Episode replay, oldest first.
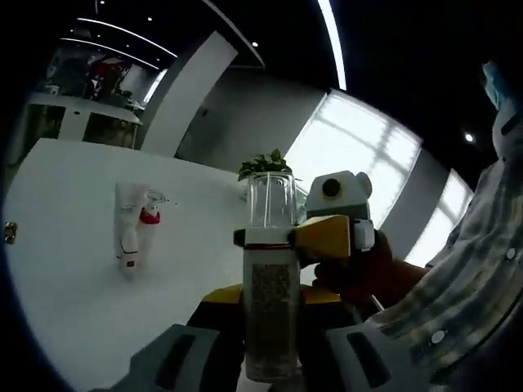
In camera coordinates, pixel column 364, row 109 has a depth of 200 cm.
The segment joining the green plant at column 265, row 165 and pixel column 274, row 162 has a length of 8 cm.
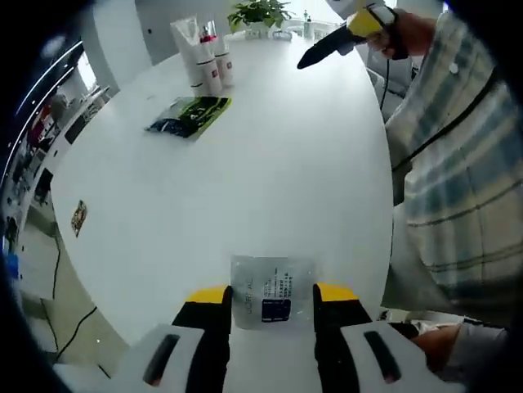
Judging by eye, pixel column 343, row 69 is 37 cm from the camera.
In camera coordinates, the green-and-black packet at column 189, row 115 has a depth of 25 cm.
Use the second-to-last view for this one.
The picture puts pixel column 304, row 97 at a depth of 231 cm.
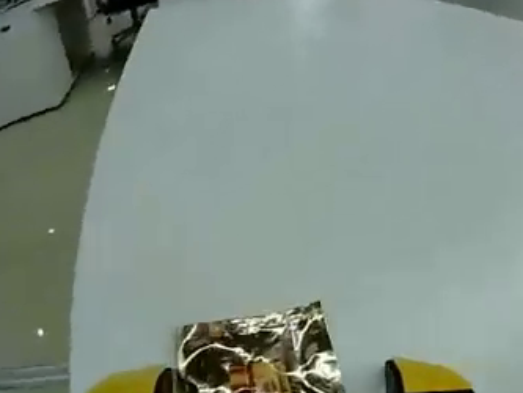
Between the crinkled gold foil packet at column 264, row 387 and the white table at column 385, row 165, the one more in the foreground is the crinkled gold foil packet.
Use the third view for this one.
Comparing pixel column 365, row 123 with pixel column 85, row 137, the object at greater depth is pixel column 85, row 137.
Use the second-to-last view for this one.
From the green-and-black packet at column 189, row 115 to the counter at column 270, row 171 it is 19 cm.
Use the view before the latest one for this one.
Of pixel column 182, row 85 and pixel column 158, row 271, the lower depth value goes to pixel column 158, row 271.
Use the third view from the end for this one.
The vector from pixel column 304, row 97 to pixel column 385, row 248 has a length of 283 cm.
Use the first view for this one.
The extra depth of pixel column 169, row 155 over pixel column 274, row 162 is 132 cm.
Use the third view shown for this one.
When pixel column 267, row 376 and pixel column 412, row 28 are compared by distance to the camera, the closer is pixel column 267, row 376.
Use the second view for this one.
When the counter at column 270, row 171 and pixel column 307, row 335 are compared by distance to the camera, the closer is pixel column 307, row 335.
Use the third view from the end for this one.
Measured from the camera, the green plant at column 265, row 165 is 106 cm away.
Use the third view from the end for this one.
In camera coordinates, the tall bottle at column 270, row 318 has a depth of 8 cm.
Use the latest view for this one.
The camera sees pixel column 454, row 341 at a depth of 11 cm.
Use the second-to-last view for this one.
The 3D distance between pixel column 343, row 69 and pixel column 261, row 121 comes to 41 cm.
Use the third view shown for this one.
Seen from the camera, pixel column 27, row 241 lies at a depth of 108 cm.
